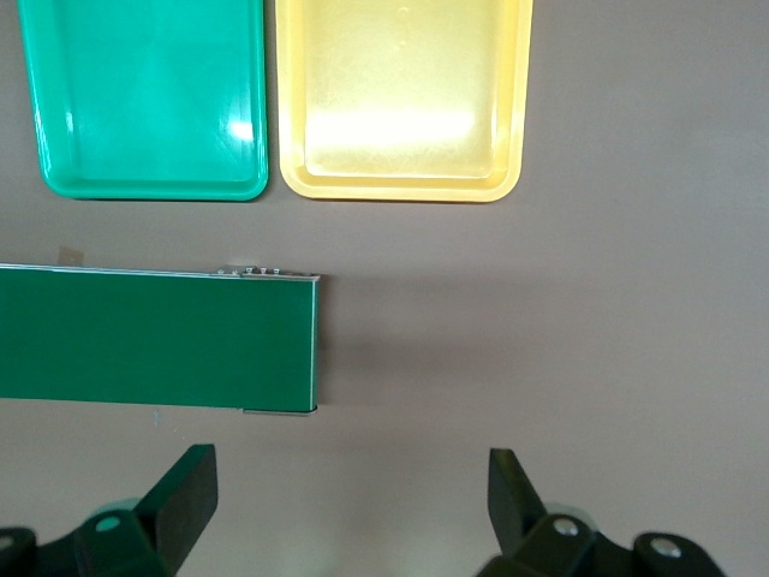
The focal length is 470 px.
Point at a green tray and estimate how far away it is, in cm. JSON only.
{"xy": [148, 87], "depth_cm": 51.5}
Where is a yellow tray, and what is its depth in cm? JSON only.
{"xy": [401, 93], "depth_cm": 51.6}
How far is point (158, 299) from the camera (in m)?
0.49
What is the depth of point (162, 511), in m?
0.11
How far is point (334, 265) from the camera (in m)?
0.56
